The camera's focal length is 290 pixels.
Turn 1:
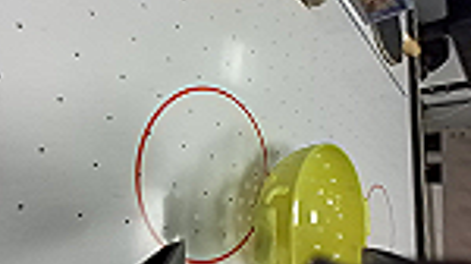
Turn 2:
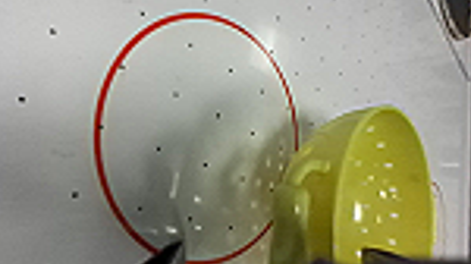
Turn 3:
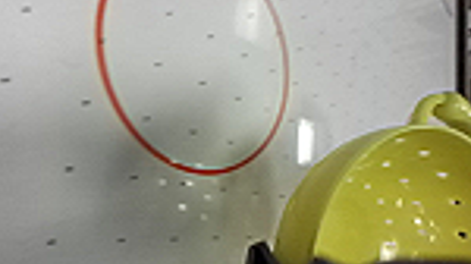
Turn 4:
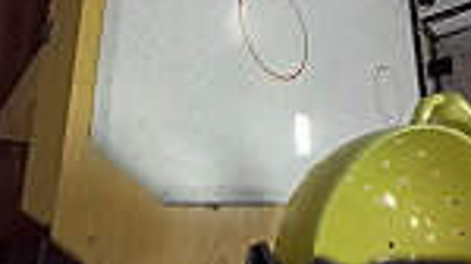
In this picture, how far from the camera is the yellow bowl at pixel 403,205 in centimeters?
Close to 17 cm.
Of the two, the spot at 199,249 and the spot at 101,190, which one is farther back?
The spot at 199,249.
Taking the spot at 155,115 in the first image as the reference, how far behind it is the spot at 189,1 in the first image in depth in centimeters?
Estimated 3 cm.
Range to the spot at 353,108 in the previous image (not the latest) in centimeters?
Estimated at 26 cm.
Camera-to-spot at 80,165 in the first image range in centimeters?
It's about 14 cm away.
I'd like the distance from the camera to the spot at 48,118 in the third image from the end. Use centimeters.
10 cm, roughly.
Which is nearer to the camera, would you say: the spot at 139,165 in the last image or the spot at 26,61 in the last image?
Pretty sure it's the spot at 139,165 in the last image.
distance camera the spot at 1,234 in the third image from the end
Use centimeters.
9 cm from the camera.
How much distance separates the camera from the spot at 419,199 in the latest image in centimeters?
Depth: 17 cm.
